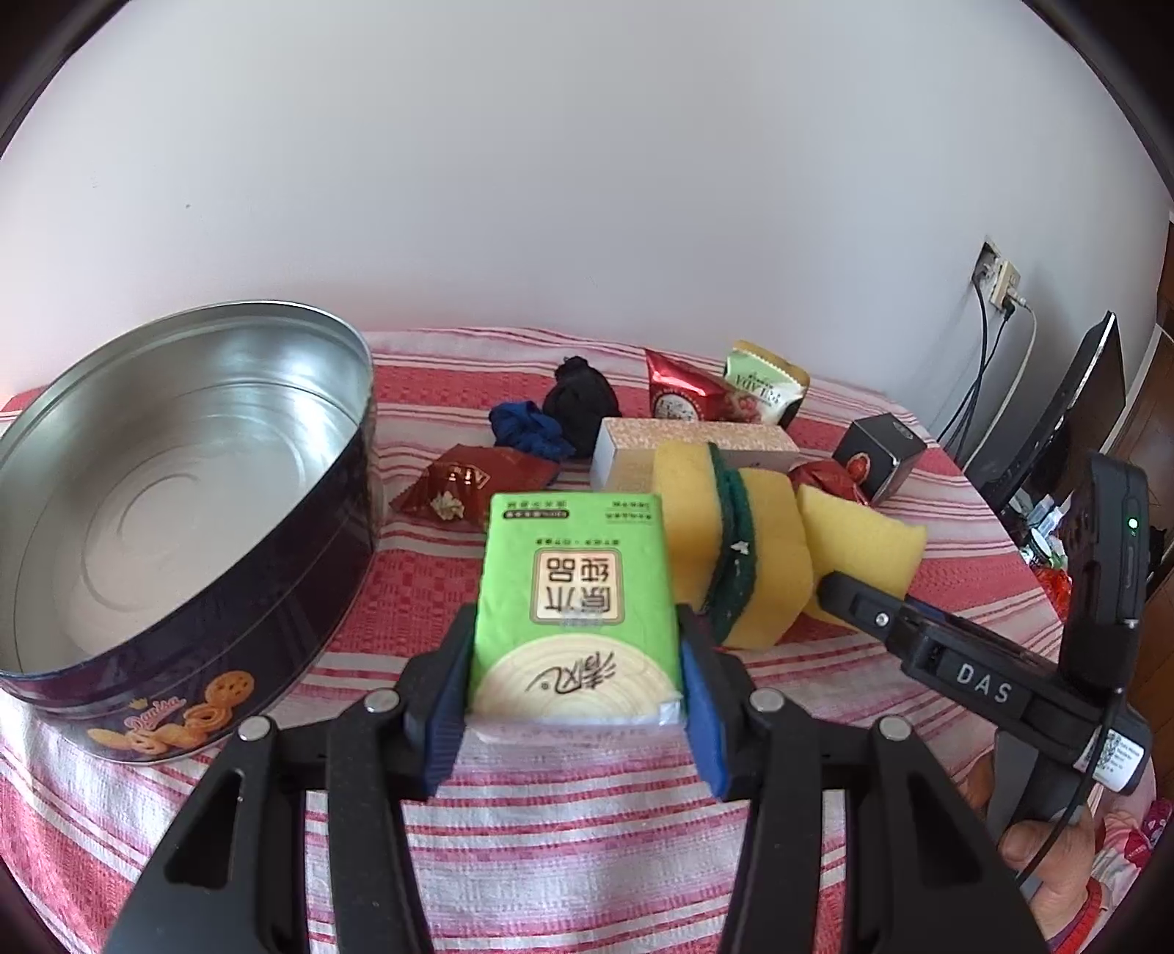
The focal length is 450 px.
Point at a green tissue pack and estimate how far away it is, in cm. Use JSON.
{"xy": [577, 641], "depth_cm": 9.9}
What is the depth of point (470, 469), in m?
0.190
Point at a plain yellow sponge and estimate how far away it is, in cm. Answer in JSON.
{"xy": [784, 581], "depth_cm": 15.4}
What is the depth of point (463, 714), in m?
0.089
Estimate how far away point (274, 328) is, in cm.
22.1
